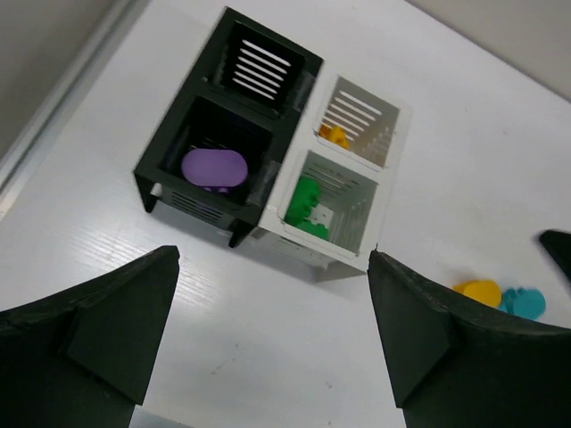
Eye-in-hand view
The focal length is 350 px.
### my fingertips and the purple lego at (x=213, y=168): how far apart in inches? Roughly is fine.
~8 inches

### Does aligning the hand with the black container at (x=164, y=146) involve moving right?
No

### Still short of the white container at (x=379, y=142) after the jaws advance 10 inches straight ahead?
No

### Relative to where the hand is now, is the green lego at (x=308, y=204) left or right?
Right

